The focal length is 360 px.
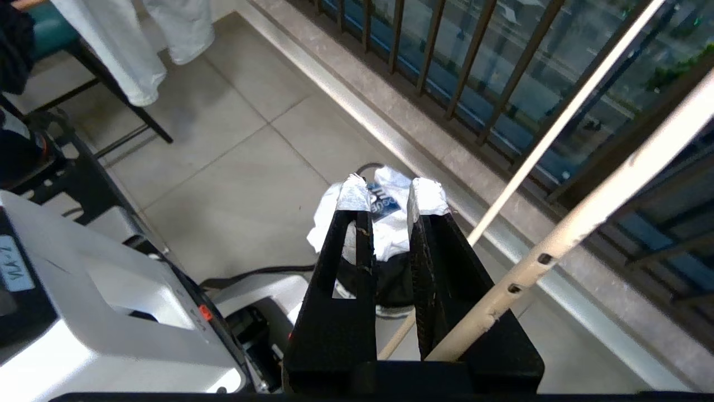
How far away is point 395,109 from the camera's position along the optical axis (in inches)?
47.33

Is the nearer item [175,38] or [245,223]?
[175,38]

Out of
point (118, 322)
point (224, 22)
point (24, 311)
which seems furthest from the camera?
point (224, 22)

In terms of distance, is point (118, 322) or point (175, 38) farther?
point (175, 38)

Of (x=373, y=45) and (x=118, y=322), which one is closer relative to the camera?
(x=118, y=322)

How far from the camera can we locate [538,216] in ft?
3.416

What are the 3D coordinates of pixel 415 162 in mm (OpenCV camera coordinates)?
(190, -151, 1296)

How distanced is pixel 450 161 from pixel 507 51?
0.371m

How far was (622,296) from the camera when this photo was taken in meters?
0.949

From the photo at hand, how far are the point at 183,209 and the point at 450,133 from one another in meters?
1.013

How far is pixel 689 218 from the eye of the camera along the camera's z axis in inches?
30.30

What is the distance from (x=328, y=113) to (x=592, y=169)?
3.328 ft

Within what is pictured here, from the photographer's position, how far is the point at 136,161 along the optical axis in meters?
1.453

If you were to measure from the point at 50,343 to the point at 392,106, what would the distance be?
112.8 cm

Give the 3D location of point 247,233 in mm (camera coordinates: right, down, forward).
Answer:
(-420, 103, 1331)

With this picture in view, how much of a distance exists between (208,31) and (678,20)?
1185 mm

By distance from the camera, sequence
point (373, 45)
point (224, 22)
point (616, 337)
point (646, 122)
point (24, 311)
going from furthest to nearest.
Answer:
point (224, 22) → point (373, 45) → point (616, 337) → point (646, 122) → point (24, 311)

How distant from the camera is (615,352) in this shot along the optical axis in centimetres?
107.9

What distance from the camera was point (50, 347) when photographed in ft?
0.617

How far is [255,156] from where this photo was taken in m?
1.457

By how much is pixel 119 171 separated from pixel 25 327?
4.926 feet

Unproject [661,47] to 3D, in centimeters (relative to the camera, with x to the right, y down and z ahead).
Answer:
(50.1, -26.4, 60.2)

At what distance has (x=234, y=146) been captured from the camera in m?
1.474
